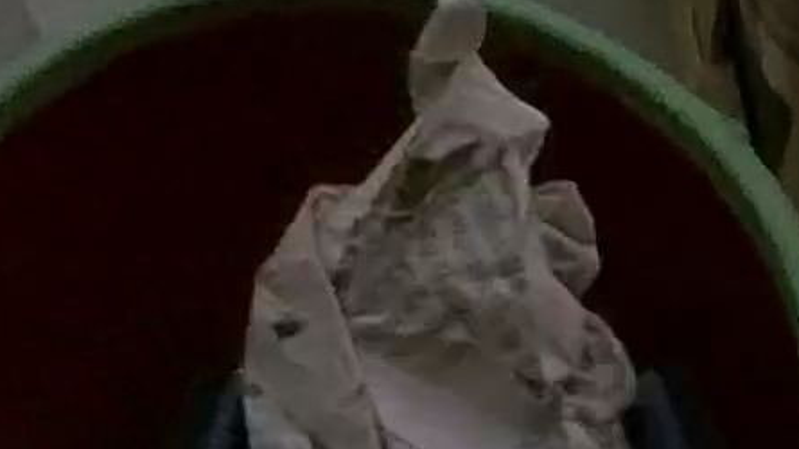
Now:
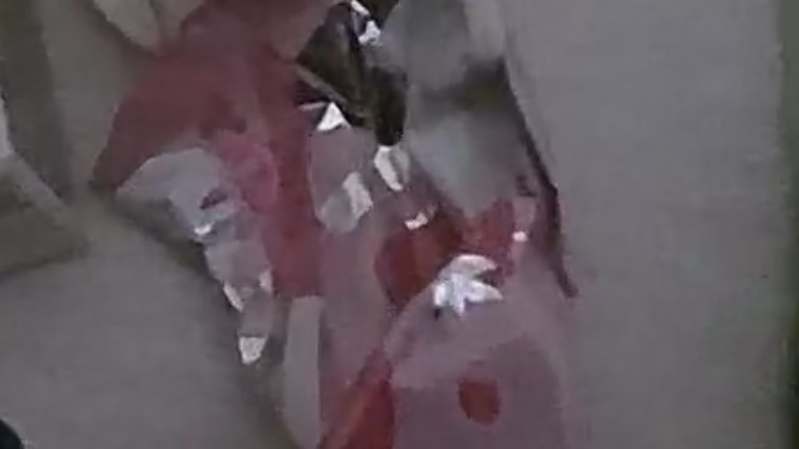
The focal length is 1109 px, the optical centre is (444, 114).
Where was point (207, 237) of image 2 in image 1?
out of view
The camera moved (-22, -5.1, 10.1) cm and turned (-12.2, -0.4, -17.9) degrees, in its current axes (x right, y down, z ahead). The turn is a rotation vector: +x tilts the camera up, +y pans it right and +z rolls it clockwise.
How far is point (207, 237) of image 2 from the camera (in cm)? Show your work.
Match in image 1: out of view, so can't triangulate
Depth by eye ≈ 16.8 cm
